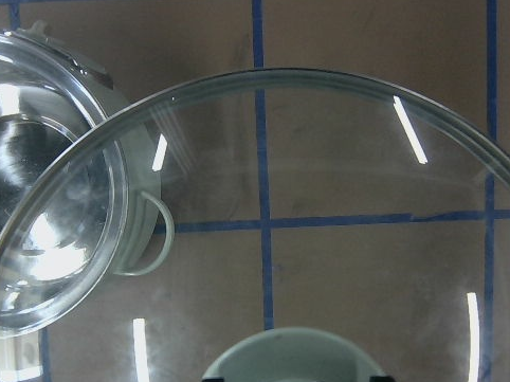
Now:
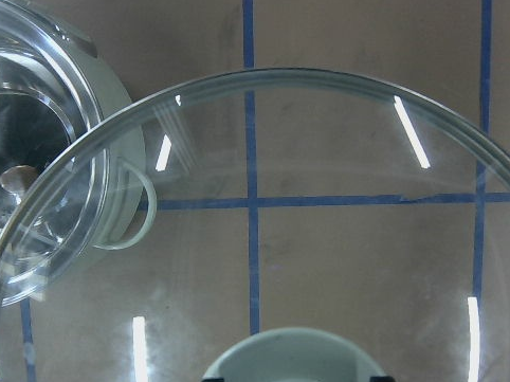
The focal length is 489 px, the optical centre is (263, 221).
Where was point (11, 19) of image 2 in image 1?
[31, 56]
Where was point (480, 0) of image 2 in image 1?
[485, 21]
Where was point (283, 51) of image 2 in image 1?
hidden
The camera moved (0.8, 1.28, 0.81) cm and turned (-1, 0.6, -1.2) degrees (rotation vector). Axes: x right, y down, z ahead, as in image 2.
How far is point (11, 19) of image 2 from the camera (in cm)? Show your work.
Same point in image 1: (31, 56)
Lens distortion: small
Without the rotation = (31, 56) rotated by (1, -0.6, 1.2) degrees = (27, 41)
Shift in y = 41 - 19 = 22 px
Pixels from centre = 41 - 221 = -180 px
Depth = (focal length * move down - pixels from centre * move ahead) / shift = (489 * 1.28 - (-180) * 0.81) / 22 = (625.92 - (-145.8)) / 22 = 771.72 / 22 = 35.1 cm
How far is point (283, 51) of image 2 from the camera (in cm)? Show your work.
Same point in image 1: hidden, so can't triangulate
Depth by eye: about 48.5 cm
